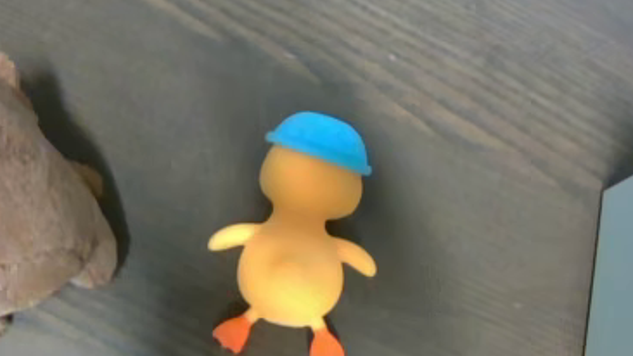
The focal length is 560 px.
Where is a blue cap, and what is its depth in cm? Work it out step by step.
Position in the image: (312, 132)
Endpoints: (280, 122), (365, 152)
Size in the image = sqrt((365 - 280)^2 + (152 - 122)^2) = 90 px
Actual size: about 4.3 cm
Depth = focal length * actual size / size in the image = 560 * 4.3 / 90 = 26.8 cm
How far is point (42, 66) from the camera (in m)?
0.29
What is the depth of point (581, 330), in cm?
32.1
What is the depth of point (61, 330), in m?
0.26
